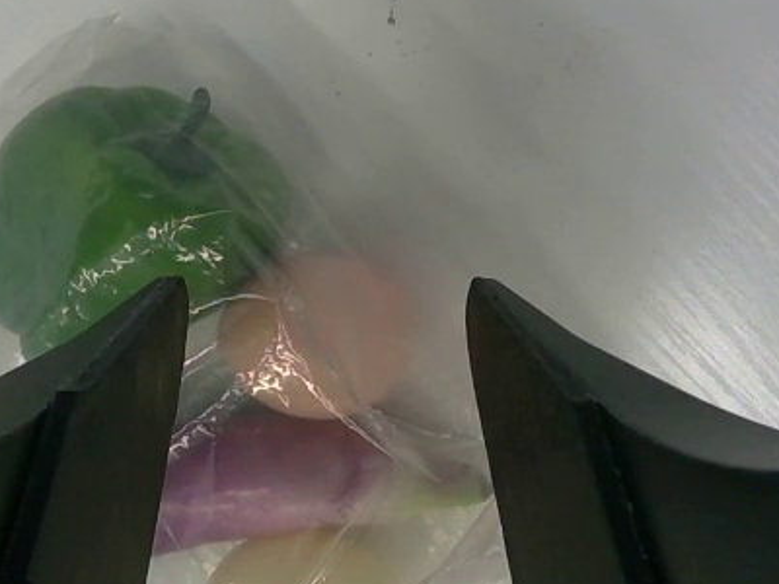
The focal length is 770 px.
Reading the picture upward from its lower edge, which comes last, the purple eggplant or the green pepper located at (119, 189)? The green pepper
If the image is split into two equal columns numbered 0 and 1 from the left, which holds the purple eggplant, column 0 or column 1? Column 0
Suppose the image is a map with north at the top. Is the green pepper located at (119, 189) north of the purple eggplant? Yes
Which side border of the image, right or left, has more space between it and the purple eggplant? Right
If the camera were level and pointing due south, would the green pepper located at (119, 189) be toward the east or west? East
